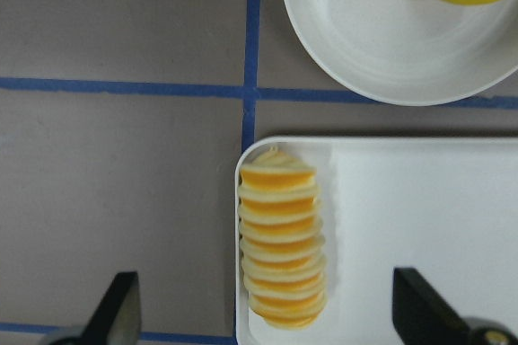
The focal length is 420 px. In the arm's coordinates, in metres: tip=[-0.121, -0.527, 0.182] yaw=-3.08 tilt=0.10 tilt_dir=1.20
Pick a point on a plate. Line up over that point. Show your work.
Plate: pixel (405, 48)
Spot straight below the gripper: (257, 165)
Offset right in the image: about 0.111 m
Offset up in the image: about 0.083 m
Image right, in the arm's axes = (cos(yaw), sin(yaw)) = (cos(-3.08), sin(-3.08)) = (-0.998, -0.062)
Image up, in the arm's axes = (-sin(yaw), cos(yaw)) = (0.062, -0.998)
Move = offset right * image right + offset up * image up = 0.111 * (-0.998, -0.062) + 0.083 * (0.062, -0.998) = (-0.106, -0.090) m
Goal = tip + move = (-0.121, -0.527) + (-0.106, -0.090) = (-0.227, -0.617) m
Length of the move = sqrt((-0.106)^2 + (-0.090)^2) = 0.139 m
Lined up already (within 0.02 m)? 0.139 >= 0.02, so no
